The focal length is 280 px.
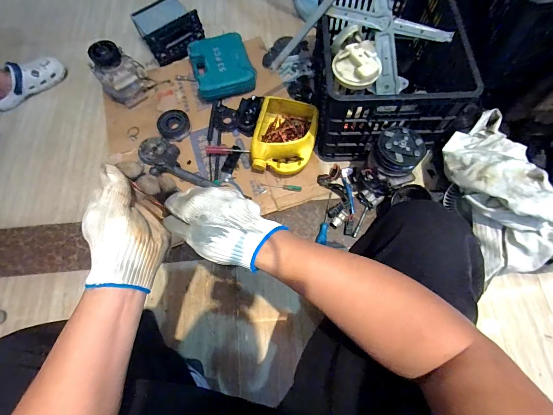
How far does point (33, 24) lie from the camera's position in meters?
1.250

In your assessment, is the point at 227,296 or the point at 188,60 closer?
the point at 227,296

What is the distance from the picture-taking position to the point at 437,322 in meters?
0.262

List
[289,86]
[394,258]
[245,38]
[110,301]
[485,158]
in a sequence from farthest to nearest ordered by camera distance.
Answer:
[245,38]
[289,86]
[485,158]
[394,258]
[110,301]

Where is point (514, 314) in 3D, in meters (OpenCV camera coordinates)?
(0.610, 0.274, 0.726)

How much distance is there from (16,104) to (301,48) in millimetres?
1097

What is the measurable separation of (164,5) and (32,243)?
94.2cm

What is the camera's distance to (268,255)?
11.71 inches

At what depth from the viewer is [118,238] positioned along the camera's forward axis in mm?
282

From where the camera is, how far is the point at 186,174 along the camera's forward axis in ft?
2.867

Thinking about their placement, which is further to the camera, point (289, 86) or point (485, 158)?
point (289, 86)

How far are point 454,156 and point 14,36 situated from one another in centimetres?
172.7

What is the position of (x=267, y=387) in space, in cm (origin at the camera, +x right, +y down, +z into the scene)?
(-2.2, 43.8, 68.9)

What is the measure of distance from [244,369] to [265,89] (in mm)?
872

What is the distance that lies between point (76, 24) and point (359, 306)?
1.613 metres

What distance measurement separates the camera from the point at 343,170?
897 millimetres

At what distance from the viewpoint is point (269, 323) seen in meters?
0.737

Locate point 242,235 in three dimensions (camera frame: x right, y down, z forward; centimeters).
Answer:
(-3.6, 2.9, 30.1)

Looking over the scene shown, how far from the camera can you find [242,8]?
3.989 feet

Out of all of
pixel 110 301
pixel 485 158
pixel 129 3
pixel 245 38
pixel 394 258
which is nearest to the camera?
pixel 110 301

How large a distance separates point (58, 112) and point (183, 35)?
552mm

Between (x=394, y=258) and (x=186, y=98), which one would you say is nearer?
(x=394, y=258)

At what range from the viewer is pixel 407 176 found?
724mm
